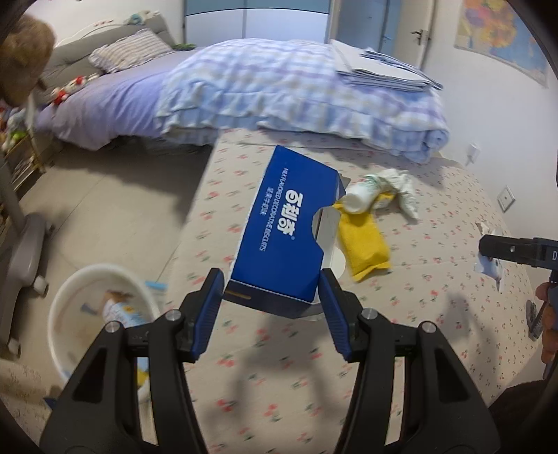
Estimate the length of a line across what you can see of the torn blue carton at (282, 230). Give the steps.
True size ~ 5.1 cm
Edges: (247, 221), (333, 245)
Size in the image = sqrt((333 - 247)**2 + (245 - 221)**2) = 89 px
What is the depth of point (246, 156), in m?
0.366
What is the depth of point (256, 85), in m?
0.379
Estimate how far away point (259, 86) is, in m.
0.378
